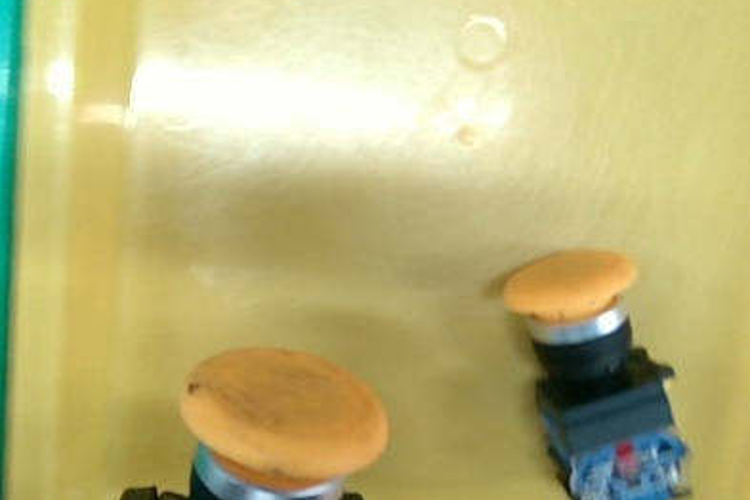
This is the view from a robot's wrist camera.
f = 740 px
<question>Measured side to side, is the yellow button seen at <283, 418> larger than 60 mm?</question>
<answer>no</answer>
